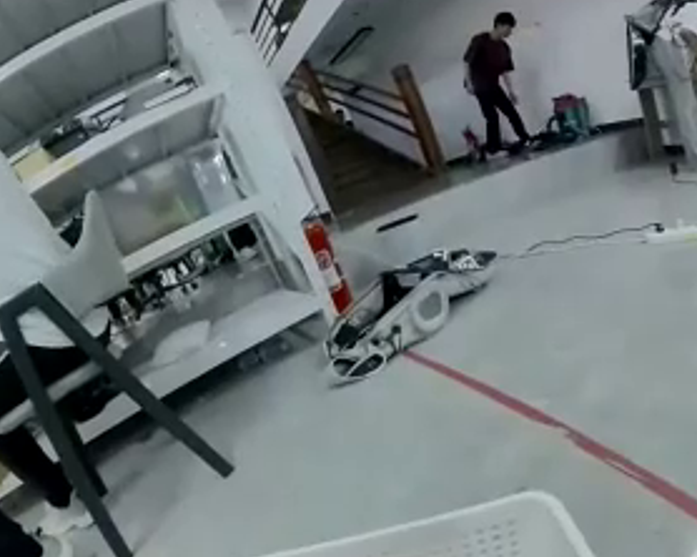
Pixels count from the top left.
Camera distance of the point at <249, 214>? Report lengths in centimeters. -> around 134cm
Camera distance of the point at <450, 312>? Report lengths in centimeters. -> around 131cm
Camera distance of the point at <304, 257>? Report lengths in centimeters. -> around 142cm
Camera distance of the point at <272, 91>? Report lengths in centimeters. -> around 362cm
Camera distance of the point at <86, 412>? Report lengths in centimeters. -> around 120cm
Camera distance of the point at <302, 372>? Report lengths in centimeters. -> around 128cm
